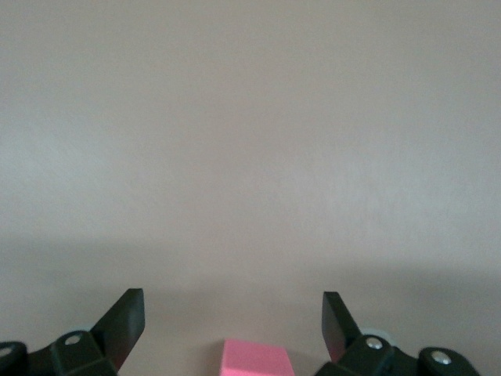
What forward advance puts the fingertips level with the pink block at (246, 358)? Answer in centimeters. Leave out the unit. 9.5
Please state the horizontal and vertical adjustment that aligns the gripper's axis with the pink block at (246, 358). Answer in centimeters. right by 0.4, then down by 9.4
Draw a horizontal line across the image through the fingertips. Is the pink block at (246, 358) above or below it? below
